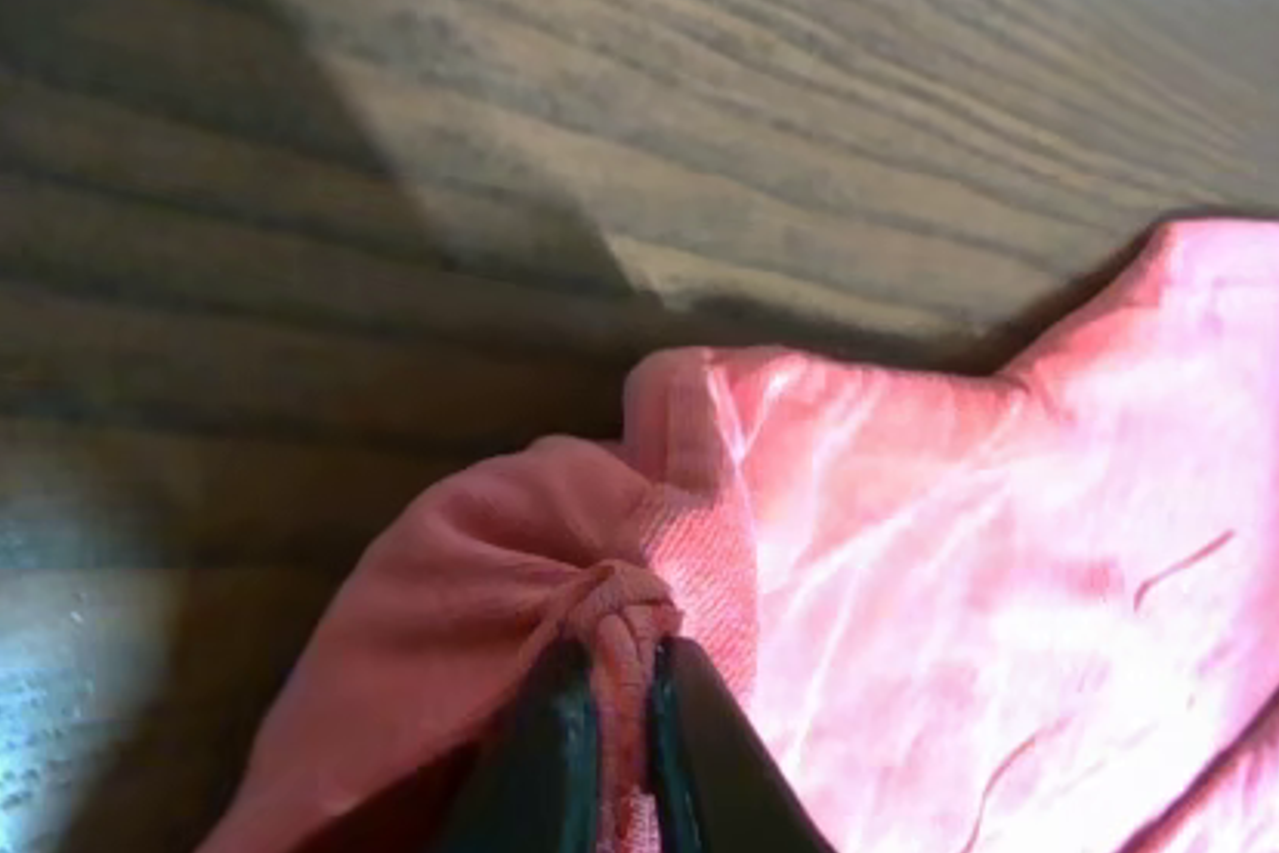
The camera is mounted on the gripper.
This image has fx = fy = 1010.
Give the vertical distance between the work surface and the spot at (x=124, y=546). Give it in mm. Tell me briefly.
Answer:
It's 0 mm up.
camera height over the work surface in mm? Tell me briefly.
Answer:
It's 111 mm up.
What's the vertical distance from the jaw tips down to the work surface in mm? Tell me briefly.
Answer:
The drop is 48 mm.
